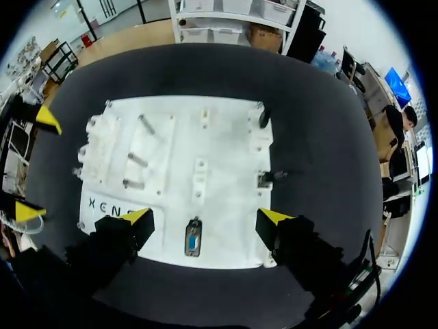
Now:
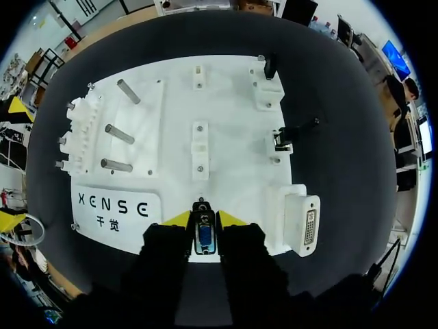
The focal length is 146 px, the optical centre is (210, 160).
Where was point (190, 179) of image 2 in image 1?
[189, 202]
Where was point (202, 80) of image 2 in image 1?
[207, 122]
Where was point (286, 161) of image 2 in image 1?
[267, 195]
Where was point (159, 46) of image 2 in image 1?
[173, 79]
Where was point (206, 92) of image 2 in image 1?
[209, 133]
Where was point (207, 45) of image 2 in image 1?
[215, 85]
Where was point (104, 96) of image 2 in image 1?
[121, 118]
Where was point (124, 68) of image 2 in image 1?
[141, 94]
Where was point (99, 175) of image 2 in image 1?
[112, 186]
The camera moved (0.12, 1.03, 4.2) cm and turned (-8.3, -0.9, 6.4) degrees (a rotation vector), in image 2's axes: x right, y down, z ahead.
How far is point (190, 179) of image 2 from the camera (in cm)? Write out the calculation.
Match in image 1: (189, 202)
Lens distortion: small
With the camera's turn undone = (189, 202) rotated by (8.3, 0.9, -6.4) degrees = (195, 182)
Parallax in x = 195 - 190 = 5 px, too small to triangulate
Estimated depth ≈ 13.7 cm
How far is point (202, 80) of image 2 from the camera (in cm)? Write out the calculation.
Match in image 1: (207, 122)
Lens distortion: too large to triangulate
Estimated depth ≈ 15.0 cm
